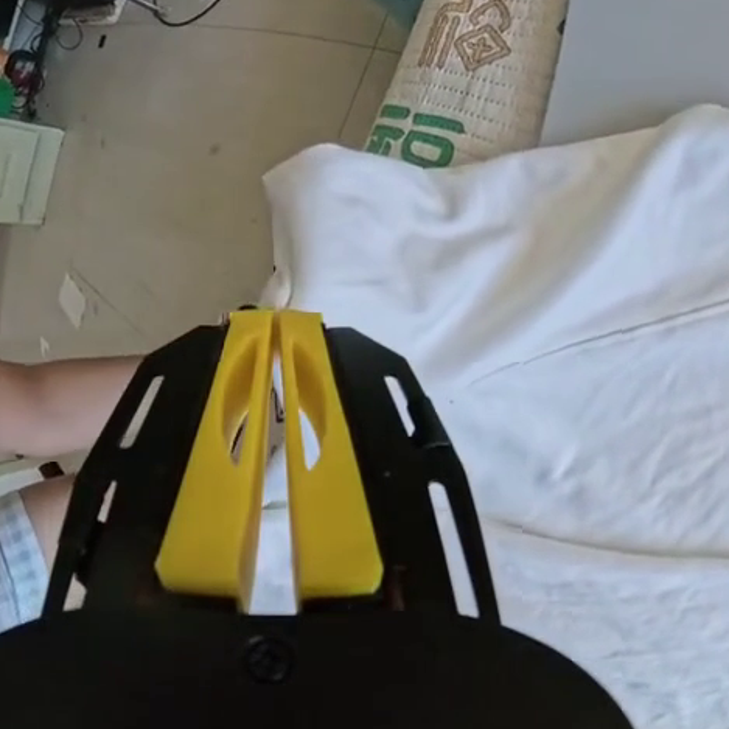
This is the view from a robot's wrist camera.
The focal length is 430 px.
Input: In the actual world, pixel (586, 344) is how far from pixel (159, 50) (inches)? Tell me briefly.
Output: Just about 53.5 in.
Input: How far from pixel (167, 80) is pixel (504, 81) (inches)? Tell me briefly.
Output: ~44.8 in
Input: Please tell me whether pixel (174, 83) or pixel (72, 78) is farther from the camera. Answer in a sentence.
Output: I'd go with pixel (72, 78).
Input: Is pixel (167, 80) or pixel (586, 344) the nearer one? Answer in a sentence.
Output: The nearer one is pixel (586, 344).
